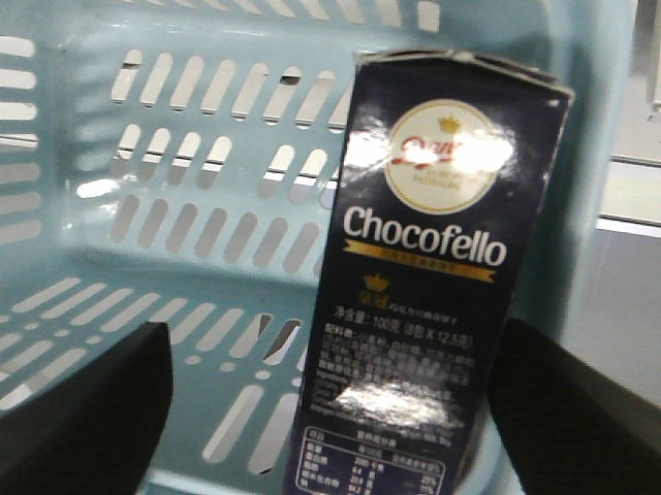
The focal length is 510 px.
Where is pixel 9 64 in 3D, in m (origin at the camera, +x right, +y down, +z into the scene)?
(-0.166, -0.087, 0.266)

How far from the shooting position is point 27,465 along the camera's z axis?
6.5 cm

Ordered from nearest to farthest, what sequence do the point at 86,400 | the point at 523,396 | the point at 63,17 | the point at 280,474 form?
1. the point at 86,400
2. the point at 523,396
3. the point at 280,474
4. the point at 63,17

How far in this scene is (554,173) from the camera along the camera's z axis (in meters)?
0.125

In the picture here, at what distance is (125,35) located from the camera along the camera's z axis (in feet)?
0.947

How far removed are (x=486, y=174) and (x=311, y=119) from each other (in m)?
0.188

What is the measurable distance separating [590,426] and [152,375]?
8.2cm

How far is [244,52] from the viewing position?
274 mm

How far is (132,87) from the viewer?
294 mm

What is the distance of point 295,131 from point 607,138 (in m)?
0.184

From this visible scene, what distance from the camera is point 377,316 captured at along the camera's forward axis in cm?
10.8

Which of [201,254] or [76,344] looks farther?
[201,254]

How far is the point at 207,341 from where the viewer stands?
0.835 ft

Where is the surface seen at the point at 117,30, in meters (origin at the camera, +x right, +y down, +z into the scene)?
(-0.120, -0.113, 0.289)

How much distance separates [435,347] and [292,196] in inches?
7.46

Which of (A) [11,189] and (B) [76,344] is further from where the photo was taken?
(A) [11,189]

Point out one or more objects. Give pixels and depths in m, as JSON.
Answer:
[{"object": "box", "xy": [434, 279], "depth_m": 0.104}]

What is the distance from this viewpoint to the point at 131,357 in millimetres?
98
